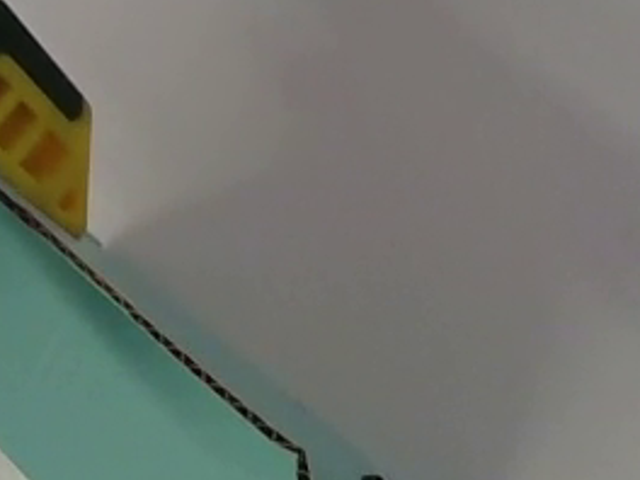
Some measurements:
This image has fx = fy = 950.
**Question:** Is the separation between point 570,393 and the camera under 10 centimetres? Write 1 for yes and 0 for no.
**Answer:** 0

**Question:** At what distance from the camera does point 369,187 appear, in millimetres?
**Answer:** It's about 295 millimetres away.

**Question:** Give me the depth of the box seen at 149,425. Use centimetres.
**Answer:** The depth is 14.9 centimetres.

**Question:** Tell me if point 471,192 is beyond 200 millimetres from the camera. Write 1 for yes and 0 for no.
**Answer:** 1

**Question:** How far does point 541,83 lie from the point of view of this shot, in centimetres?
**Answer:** 28.8 centimetres, roughly.

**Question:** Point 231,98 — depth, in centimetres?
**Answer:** It's roughly 32.4 centimetres from the lens.

